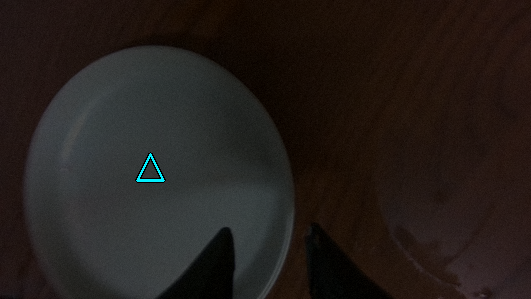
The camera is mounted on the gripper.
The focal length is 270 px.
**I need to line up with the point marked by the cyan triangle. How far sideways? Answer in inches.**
3.2 in left, roughly.

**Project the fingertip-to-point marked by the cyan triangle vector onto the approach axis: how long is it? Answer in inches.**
The point marked by the cyan triangle: 3.8 in.

